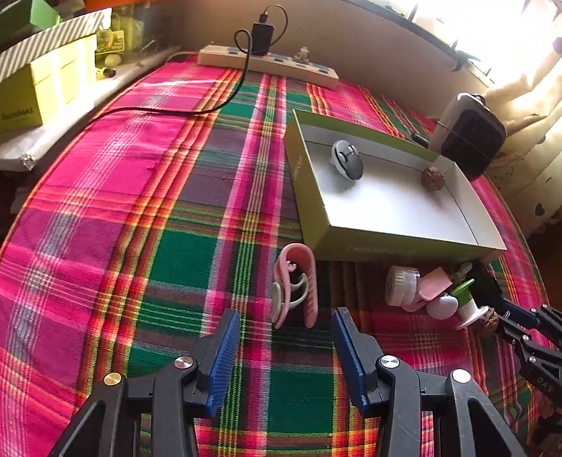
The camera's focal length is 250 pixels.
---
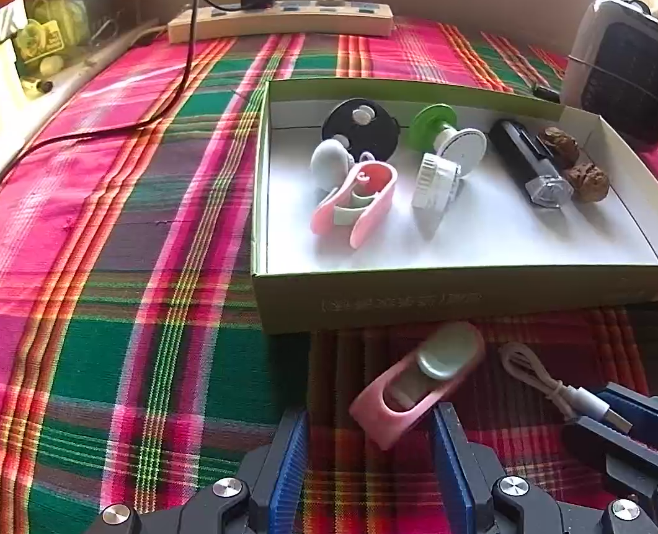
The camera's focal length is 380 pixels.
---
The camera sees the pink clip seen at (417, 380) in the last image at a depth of 11.8 centimeters.
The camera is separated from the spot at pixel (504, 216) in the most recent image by 18.7 centimeters.
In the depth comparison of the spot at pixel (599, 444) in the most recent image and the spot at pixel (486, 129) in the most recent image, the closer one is the spot at pixel (599, 444) in the most recent image.
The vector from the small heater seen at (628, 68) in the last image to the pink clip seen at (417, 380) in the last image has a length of 31.7 centimeters.
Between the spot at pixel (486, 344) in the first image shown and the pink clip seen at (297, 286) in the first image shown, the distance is 20.1 centimeters.
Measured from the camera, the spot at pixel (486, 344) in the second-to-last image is 15.5 centimeters away.
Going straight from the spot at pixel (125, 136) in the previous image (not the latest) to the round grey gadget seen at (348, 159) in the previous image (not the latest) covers 21.6 centimeters.
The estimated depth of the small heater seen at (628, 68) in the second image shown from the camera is 21.4 centimeters.
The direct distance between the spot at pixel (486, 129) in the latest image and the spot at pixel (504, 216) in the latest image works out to 7.9 centimeters.
